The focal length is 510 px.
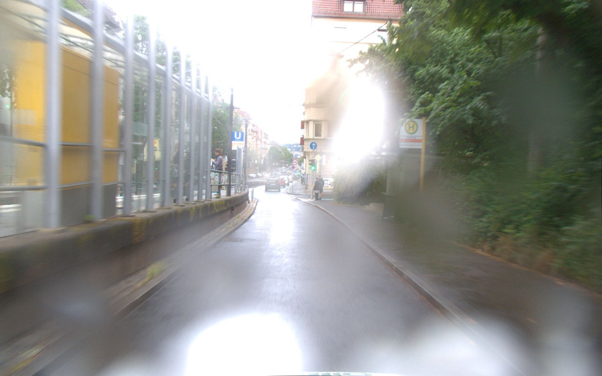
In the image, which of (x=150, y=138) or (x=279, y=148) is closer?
(x=150, y=138)

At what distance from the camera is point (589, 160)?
8.21 meters

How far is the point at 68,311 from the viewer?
539 centimetres

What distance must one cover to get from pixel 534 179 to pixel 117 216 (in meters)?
9.09

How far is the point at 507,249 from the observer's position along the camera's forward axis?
9.97 m

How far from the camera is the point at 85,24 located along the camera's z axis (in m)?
6.14

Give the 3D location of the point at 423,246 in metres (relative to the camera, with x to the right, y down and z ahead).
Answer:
(2.77, 1.39, 11.93)

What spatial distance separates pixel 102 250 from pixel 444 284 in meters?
4.60

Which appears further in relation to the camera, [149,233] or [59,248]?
[149,233]

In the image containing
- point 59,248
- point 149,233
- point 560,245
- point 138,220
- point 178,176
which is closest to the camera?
point 59,248

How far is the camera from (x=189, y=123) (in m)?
12.3

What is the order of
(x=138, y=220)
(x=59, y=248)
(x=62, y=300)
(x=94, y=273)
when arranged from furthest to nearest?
1. (x=138, y=220)
2. (x=94, y=273)
3. (x=62, y=300)
4. (x=59, y=248)

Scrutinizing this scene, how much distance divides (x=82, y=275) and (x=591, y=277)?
677 cm

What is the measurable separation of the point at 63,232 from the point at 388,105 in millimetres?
13804

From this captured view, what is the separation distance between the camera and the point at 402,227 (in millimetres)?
17199

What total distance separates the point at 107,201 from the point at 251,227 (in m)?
10.1

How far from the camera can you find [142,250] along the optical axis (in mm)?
8059

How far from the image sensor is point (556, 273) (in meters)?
8.14

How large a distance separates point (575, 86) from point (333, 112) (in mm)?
42770

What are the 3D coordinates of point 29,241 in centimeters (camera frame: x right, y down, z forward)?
(-242, 47, 445)

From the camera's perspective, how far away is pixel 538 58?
8952mm

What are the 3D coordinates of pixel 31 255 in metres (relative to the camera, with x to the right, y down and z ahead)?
(-2.44, 0.60, 4.50)

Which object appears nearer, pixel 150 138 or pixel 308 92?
pixel 150 138
